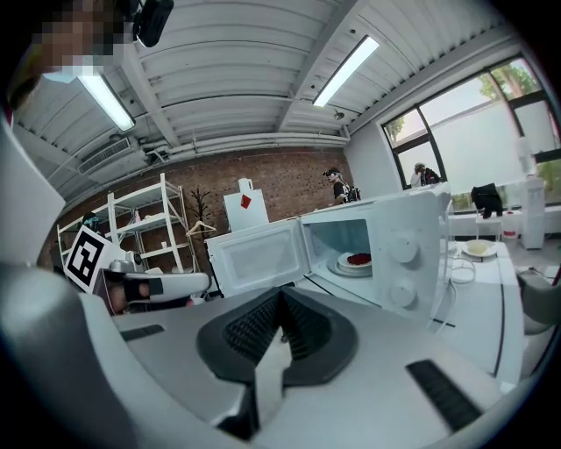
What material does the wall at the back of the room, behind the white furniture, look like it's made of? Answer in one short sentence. The back wall looks like it is made of brown brick.
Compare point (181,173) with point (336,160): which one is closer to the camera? Point (181,173)
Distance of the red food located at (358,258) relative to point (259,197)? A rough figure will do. 1.4 m
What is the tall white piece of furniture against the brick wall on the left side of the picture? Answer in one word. Shelf
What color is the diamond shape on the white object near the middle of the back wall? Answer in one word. Red
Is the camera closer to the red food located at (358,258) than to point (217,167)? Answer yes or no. Yes
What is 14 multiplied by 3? It is 42.
